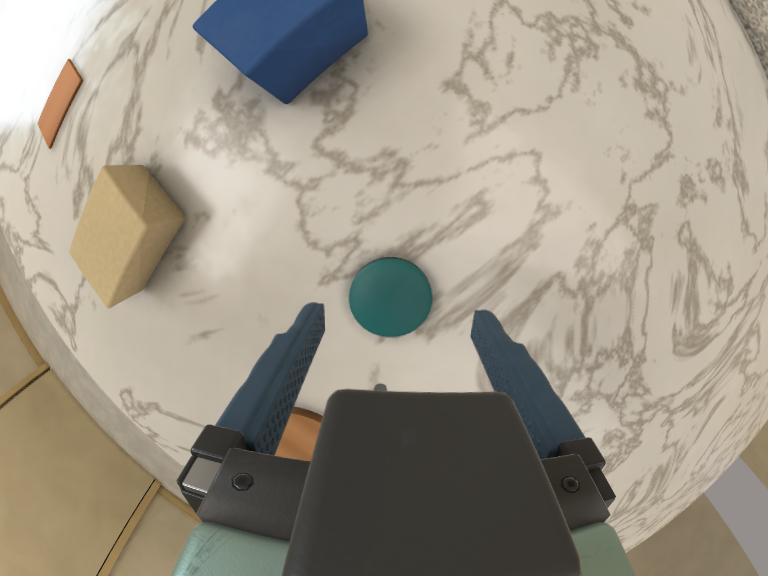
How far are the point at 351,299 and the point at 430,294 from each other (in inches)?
2.21

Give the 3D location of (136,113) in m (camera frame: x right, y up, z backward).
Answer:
(-0.214, 0.151, -0.178)

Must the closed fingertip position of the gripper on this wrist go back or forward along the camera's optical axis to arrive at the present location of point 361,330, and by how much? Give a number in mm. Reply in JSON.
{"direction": "forward", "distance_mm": 69}

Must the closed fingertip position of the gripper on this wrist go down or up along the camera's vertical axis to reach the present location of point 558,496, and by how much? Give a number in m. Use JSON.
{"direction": "down", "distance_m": 0.024}

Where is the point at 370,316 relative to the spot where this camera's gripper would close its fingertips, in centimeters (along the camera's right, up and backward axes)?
(-1.8, -0.3, -5.5)

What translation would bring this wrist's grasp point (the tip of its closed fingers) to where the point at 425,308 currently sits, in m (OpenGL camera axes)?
(0.021, 0.003, -0.053)

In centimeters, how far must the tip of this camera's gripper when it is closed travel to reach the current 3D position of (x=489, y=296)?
9.3

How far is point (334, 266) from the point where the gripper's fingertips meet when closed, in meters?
0.076

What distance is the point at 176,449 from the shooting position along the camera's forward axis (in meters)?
0.297

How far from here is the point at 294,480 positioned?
0.169ft

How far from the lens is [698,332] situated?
0.237 meters

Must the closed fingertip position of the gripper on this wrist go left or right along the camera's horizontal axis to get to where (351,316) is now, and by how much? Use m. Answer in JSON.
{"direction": "left", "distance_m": 0.033}

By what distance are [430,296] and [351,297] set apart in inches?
2.20

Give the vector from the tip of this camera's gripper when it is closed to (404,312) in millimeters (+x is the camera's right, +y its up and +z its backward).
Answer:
(6, 0, -54)

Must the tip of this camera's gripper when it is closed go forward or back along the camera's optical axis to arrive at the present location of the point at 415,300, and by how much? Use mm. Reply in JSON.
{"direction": "forward", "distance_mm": 51}

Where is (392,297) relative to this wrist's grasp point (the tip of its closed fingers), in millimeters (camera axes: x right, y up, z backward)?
(-2, 11, -50)

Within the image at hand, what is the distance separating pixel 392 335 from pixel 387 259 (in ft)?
0.187

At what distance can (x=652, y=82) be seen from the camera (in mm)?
160

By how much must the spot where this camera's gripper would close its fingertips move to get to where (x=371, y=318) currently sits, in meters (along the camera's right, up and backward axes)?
(-0.017, -0.004, -0.056)

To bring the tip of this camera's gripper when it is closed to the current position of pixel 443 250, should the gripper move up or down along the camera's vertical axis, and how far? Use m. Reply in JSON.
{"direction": "up", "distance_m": 0.044}
